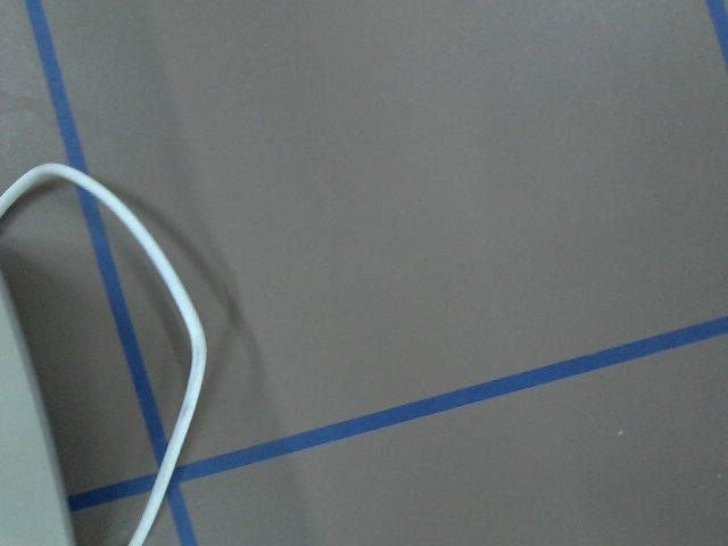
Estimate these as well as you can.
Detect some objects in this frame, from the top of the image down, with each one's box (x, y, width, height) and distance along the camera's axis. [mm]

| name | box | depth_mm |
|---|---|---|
| white cable | [0, 164, 207, 382] | 328 |
| white plastic box | [0, 275, 74, 271] | 288 |

